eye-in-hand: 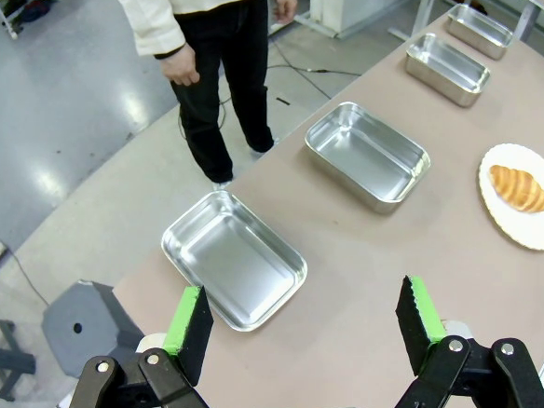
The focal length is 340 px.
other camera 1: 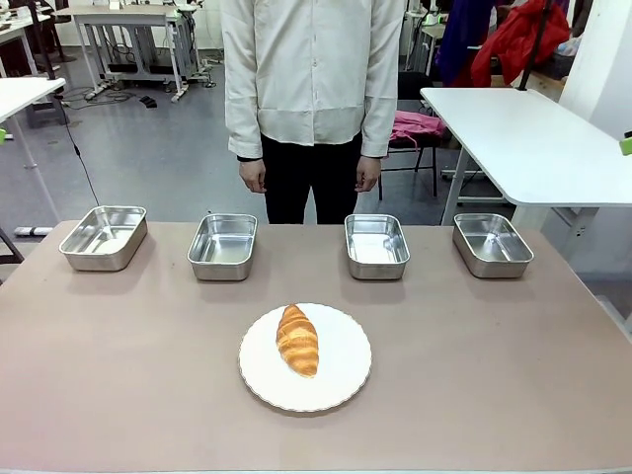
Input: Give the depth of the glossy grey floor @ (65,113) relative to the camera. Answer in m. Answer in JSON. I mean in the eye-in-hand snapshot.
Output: {"estimate_m": 1.89}
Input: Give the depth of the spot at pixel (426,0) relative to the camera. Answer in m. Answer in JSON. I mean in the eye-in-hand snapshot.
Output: {"estimate_m": 1.09}
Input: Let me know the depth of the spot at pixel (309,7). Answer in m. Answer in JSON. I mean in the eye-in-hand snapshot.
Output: {"estimate_m": 2.28}
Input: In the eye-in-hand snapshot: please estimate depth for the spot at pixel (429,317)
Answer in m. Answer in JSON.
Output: {"estimate_m": 0.10}
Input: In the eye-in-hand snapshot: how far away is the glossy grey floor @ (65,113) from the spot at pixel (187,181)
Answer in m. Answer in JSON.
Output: {"estimate_m": 1.11}
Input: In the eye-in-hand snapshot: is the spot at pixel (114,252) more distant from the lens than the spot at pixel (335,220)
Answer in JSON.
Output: {"estimate": true}
